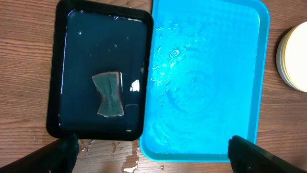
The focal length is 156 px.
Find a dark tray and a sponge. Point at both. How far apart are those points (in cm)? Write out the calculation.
Dark tray: at (72, 48), depth ≈ 32.7 cm
Sponge: at (109, 93), depth ≈ 32.2 cm
Gap across the image ≈ 12.4 cm
Depth gap = 32.7 - 32.2 = 0.5 cm
Distance = √(gap across the image² + depth gap²) = √(12.4² + 0.5²) = 12.4 cm
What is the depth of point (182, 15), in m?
0.371
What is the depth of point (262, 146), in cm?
42.6
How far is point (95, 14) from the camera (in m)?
0.331
